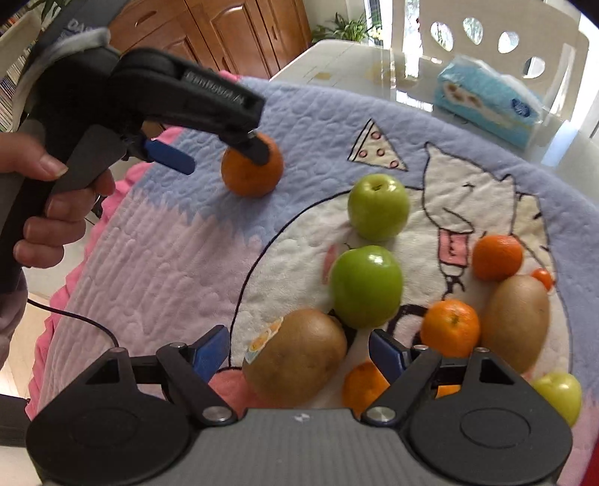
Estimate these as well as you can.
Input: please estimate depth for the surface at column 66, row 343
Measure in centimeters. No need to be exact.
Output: roughly 22 centimeters
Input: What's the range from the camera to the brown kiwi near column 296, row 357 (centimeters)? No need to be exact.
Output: roughly 14 centimeters
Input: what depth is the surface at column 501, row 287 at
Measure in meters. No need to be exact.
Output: roughly 0.14 meters
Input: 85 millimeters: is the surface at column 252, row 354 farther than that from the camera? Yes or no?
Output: yes
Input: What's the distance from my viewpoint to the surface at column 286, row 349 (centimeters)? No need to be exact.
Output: roughly 15 centimeters
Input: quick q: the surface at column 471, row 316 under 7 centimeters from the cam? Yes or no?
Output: no
